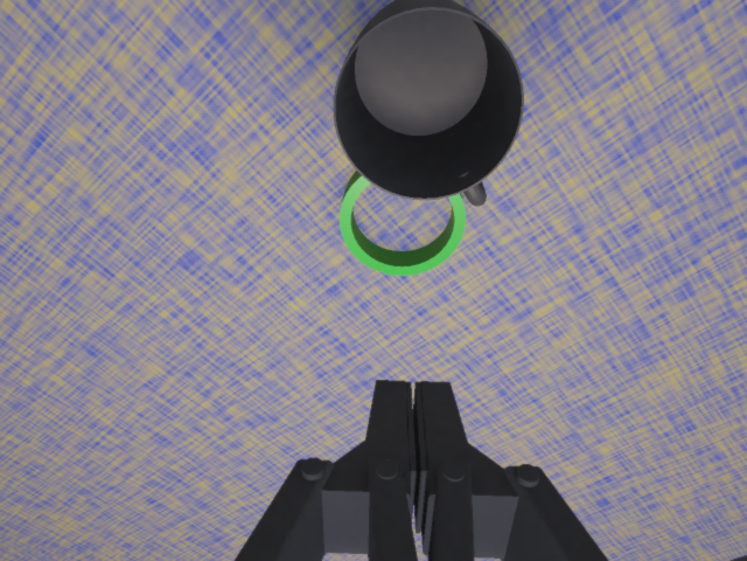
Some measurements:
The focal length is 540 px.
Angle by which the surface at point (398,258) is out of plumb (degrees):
0°
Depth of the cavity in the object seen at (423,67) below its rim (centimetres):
9.9 cm
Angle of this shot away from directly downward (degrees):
33°
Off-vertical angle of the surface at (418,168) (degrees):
1°
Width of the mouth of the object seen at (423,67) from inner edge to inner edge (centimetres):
9.2 cm
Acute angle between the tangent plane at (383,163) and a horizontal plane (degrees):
89°
